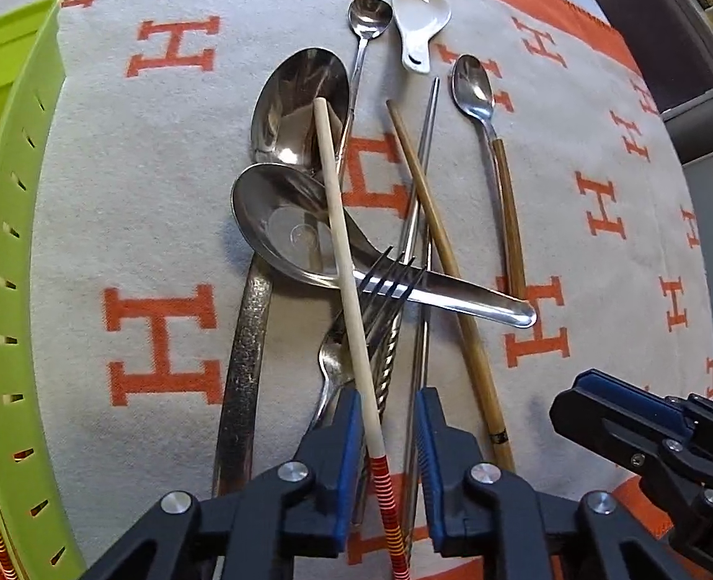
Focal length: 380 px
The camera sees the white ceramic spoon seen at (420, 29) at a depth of 7.3 in.
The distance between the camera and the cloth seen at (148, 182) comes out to 5.5 in.
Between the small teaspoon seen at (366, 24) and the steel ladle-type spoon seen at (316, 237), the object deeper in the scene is the small teaspoon.
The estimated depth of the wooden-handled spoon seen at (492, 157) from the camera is 7.3 in.
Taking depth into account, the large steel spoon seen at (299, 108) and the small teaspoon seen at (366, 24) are 3.5 in apart.
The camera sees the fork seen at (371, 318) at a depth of 6.0 in.
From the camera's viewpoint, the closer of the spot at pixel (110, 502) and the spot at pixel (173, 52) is the spot at pixel (110, 502).
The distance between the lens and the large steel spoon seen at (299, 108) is 5.7 in.
